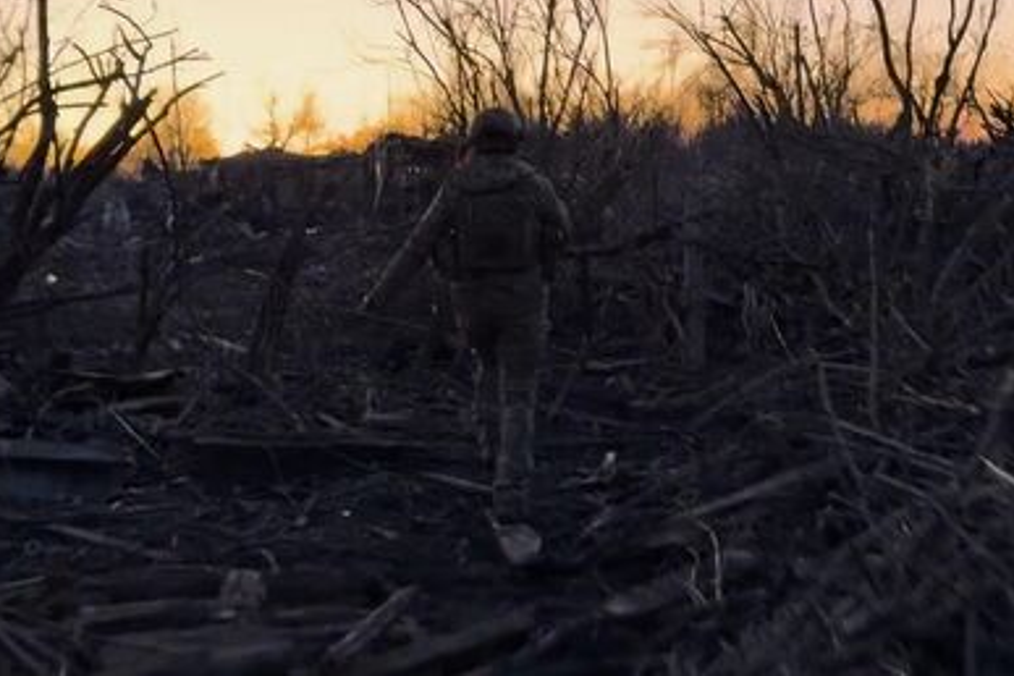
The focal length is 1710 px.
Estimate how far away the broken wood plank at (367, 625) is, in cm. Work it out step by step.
Opposite edges: (323, 668), (418, 588)
Real span ≈ 42.5 cm
Apparent span = √((418 - 323)² + (668 - 588)²) = 124 px
Depth = focal length × real span / apparent span = 1710 × 42.5 / 124 = 586.1 cm
